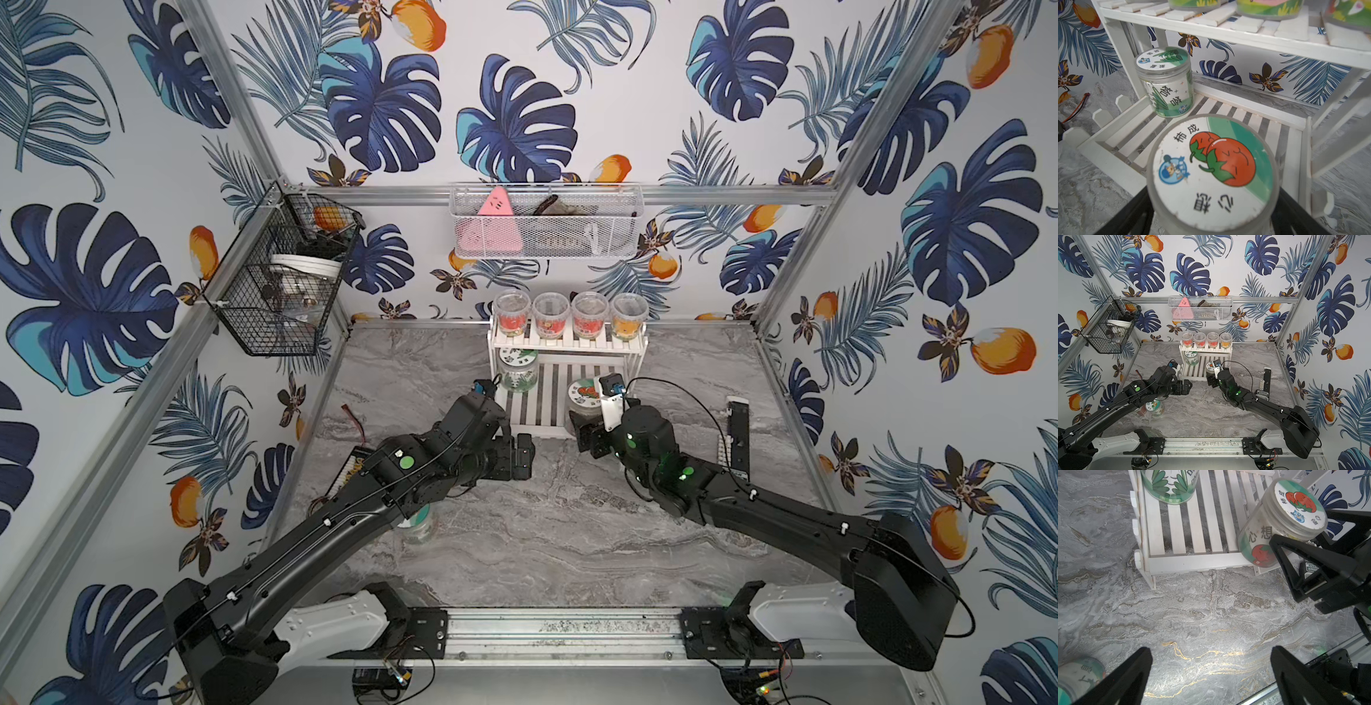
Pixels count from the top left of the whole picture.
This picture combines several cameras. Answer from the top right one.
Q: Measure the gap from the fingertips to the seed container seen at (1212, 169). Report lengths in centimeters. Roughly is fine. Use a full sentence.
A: Measured from the fingertips, the seed container seen at (1212, 169) is 4 centimeters away.
